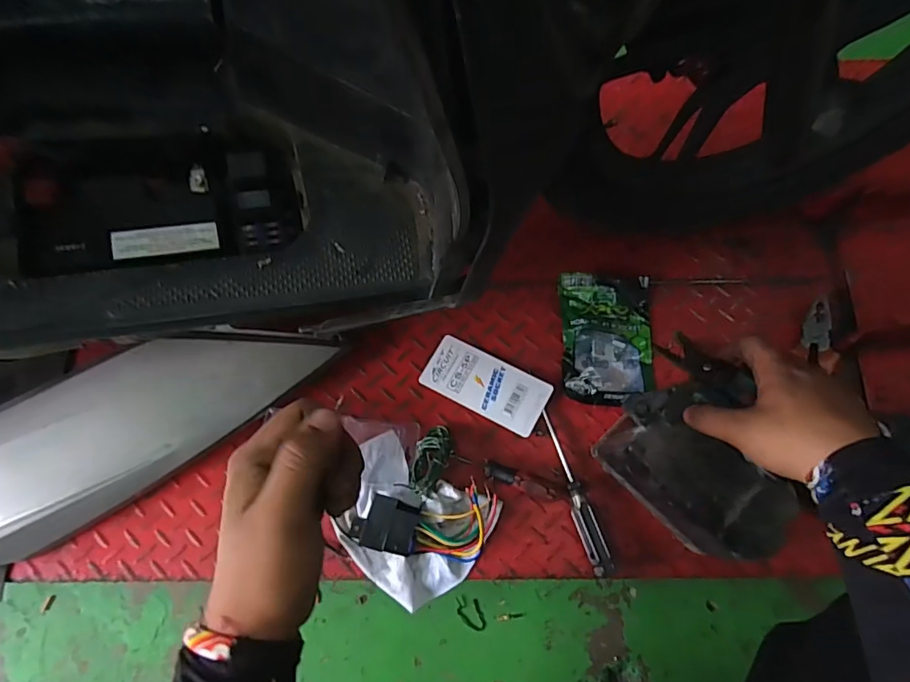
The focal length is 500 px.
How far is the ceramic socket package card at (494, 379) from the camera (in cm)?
59.0
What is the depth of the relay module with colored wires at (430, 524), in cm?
52.8
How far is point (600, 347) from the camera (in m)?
0.581
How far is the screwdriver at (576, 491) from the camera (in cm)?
54.7
